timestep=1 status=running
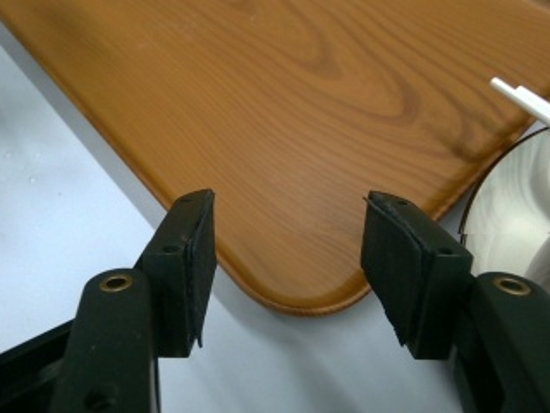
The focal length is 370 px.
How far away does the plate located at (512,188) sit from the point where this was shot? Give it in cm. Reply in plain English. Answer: Judging by eye, the plate located at (512,188) is 15.4 cm from the camera.
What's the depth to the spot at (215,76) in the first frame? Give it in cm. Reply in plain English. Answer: The distance from the camera to the spot at (215,76) in the first frame is 20.4 cm.
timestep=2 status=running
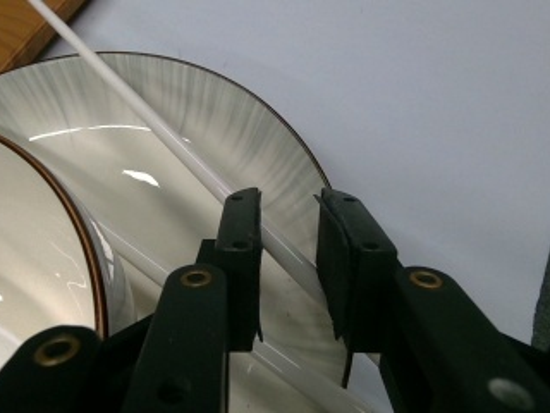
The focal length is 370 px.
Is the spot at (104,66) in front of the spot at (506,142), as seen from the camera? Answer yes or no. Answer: yes
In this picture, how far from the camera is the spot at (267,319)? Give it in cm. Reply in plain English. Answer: The depth of the spot at (267,319) is 12.5 cm.
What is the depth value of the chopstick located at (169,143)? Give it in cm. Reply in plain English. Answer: The depth at the chopstick located at (169,143) is 14.9 cm.
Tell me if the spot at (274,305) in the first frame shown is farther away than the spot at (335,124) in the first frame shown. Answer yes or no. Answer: no
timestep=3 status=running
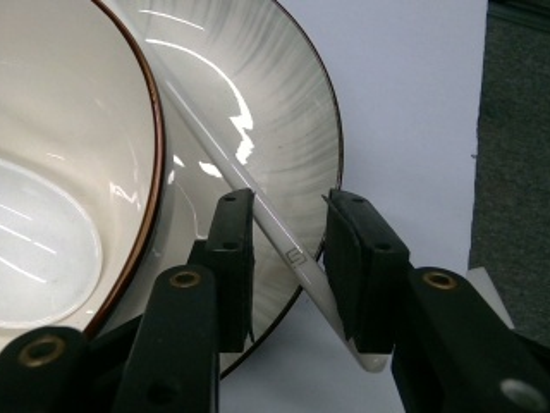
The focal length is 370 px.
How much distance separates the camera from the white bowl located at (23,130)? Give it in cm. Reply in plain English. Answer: The range from the camera to the white bowl located at (23,130) is 11.6 cm.
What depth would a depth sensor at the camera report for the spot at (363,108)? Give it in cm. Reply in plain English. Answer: The depth at the spot at (363,108) is 16.9 cm.
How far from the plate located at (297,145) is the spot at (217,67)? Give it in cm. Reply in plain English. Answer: The real-world distance between the spot at (217,67) and the plate located at (297,145) is approximately 5.1 cm.
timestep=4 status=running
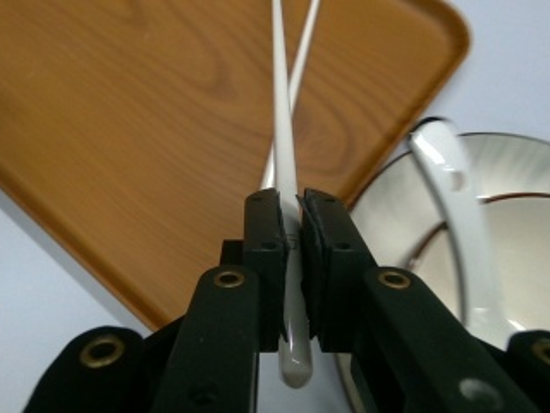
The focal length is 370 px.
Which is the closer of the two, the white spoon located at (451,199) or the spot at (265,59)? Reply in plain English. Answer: Between the white spoon located at (451,199) and the spot at (265,59), the one closer to the camera is the white spoon located at (451,199).
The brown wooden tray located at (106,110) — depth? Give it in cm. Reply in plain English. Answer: The brown wooden tray located at (106,110) sits 20.0 cm from the camera.
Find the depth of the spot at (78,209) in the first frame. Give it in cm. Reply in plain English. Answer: The z-distance from the camera to the spot at (78,209) in the first frame is 16.6 cm.
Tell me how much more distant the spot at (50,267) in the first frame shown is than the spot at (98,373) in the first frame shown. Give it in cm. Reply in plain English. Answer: The camera's distance to the spot at (50,267) in the first frame shown is greater than its distance to the spot at (98,373) in the first frame shown by 10.3 cm.
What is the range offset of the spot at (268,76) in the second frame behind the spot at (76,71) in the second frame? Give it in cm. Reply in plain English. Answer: How much farther the spot at (268,76) in the second frame is than the spot at (76,71) in the second frame from the camera: 3.3 cm.
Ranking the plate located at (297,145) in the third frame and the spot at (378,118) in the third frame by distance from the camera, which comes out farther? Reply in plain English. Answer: In terms of distance to the camera, between the plate located at (297,145) in the third frame and the spot at (378,118) in the third frame the larger belongs to the spot at (378,118) in the third frame.
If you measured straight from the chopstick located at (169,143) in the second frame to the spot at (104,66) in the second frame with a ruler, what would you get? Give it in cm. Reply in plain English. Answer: The distance from the chopstick located at (169,143) in the second frame to the spot at (104,66) in the second frame is 4.0 cm.
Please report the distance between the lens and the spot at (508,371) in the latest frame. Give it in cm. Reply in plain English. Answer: The spot at (508,371) in the latest frame has a depth from the camera of 6.1 cm.
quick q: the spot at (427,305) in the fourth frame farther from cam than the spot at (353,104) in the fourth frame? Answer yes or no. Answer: no
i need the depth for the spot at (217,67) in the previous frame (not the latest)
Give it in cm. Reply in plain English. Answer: The spot at (217,67) in the previous frame (not the latest) appears at a camera distance of 15.4 cm.
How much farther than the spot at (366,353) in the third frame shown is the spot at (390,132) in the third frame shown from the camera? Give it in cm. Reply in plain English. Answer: The spot at (390,132) in the third frame shown is farther from the camera than the spot at (366,353) in the third frame shown by 8.4 cm.
